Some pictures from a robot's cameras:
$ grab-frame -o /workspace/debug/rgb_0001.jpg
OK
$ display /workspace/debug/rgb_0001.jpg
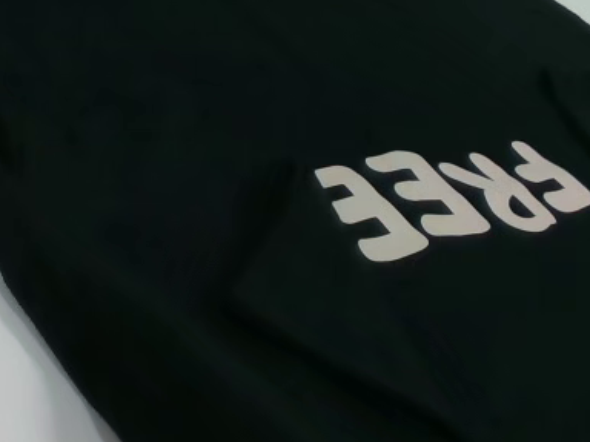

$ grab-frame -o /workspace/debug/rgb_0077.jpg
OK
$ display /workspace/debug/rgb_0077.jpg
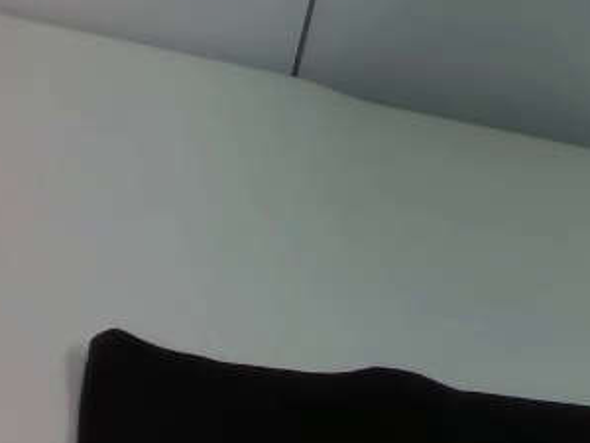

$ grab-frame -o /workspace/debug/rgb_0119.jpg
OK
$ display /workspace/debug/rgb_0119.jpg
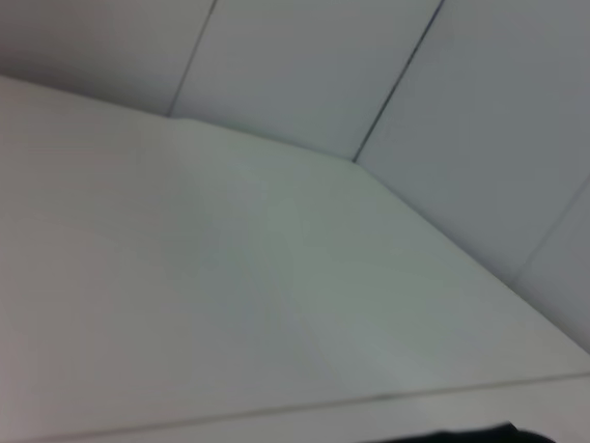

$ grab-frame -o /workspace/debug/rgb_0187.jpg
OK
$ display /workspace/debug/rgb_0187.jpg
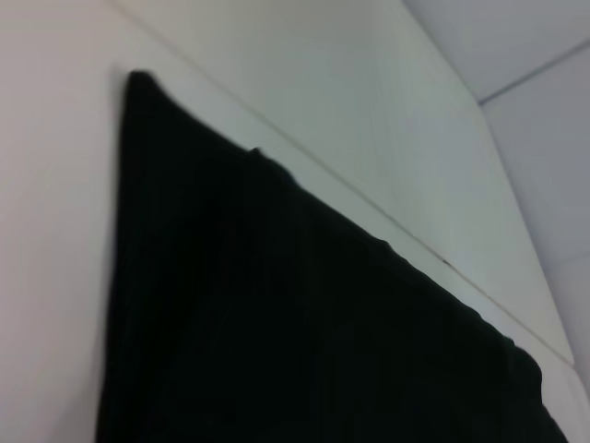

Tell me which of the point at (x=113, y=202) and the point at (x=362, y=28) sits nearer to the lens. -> The point at (x=113, y=202).
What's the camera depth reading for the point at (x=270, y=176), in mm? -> 306 mm.
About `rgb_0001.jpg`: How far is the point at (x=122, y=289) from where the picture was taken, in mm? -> 271 mm.
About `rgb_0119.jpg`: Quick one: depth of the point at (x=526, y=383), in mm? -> 680 mm.
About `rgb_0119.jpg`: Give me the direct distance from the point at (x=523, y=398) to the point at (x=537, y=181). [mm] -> 397 mm.
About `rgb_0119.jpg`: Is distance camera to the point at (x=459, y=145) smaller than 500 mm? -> No.
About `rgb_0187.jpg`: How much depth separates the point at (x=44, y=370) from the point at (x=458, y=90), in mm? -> 856 mm.
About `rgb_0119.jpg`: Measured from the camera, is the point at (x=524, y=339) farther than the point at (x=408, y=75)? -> No.
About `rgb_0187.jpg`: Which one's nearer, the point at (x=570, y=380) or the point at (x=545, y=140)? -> The point at (x=570, y=380).
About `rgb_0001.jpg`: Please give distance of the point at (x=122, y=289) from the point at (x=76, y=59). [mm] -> 147 mm.
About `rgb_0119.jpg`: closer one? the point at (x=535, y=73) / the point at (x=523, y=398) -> The point at (x=523, y=398).
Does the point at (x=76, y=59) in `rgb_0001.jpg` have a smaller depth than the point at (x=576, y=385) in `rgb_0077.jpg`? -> Yes.
